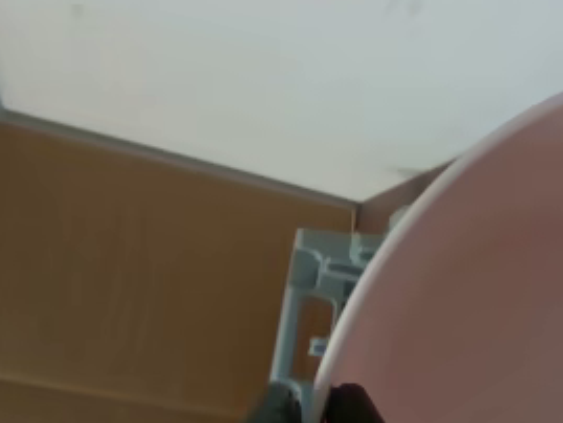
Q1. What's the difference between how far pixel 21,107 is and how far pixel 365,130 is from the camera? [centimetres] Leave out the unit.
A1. 9.9

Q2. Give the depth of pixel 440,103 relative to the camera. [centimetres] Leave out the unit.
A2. 41.9

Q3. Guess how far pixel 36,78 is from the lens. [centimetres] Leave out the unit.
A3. 51.7

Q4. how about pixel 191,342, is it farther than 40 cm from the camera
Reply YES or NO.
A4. YES

